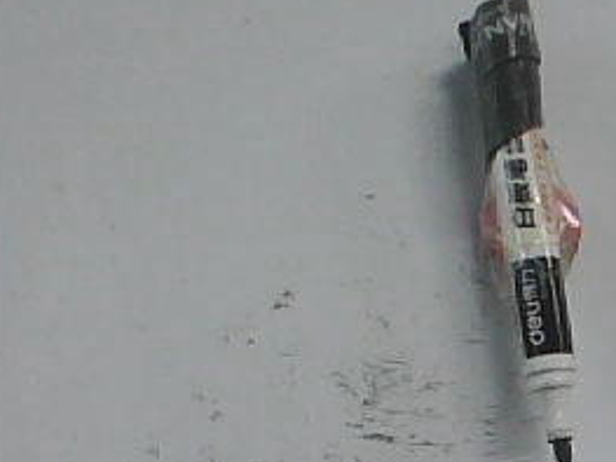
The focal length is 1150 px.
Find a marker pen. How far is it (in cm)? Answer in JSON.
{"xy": [532, 221], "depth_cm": 32.4}
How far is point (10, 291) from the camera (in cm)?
34.6
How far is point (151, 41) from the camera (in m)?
0.360
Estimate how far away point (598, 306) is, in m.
0.345
